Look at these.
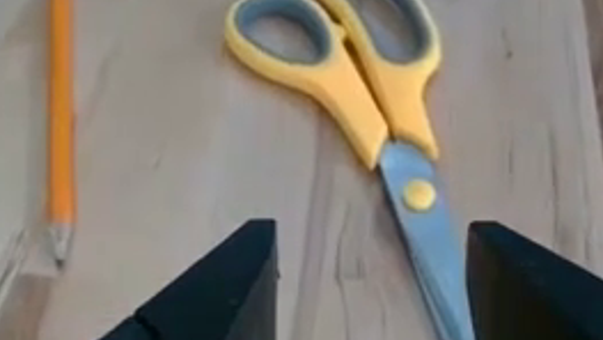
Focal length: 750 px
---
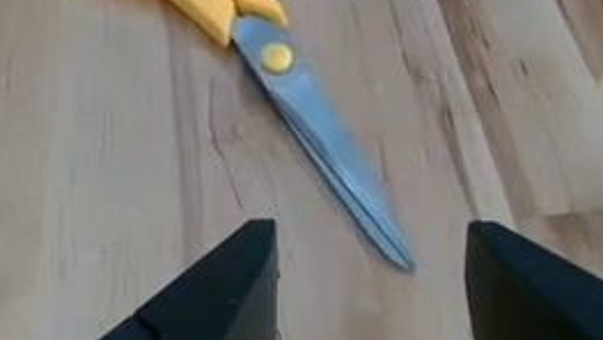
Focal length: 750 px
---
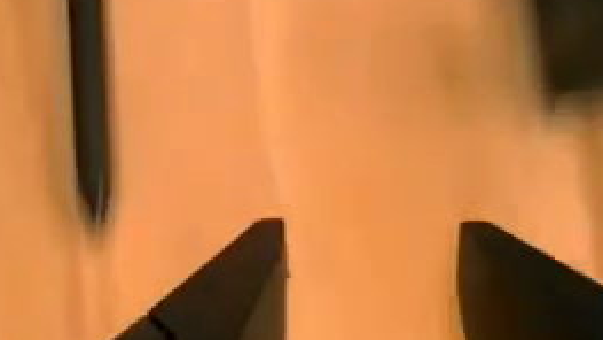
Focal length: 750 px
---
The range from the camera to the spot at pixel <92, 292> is 21.6 centimetres.
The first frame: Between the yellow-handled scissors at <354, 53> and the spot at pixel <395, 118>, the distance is 3.6 centimetres.
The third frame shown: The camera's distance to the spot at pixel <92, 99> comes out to 21.0 centimetres.
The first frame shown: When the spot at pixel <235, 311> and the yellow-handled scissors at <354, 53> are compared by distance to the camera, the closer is the spot at pixel <235, 311>.
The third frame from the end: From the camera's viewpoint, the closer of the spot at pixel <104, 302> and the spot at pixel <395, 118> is the spot at pixel <104, 302>.
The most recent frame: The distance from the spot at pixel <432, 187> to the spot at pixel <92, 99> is 9.9 centimetres.
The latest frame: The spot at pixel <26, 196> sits 21.7 centimetres from the camera.
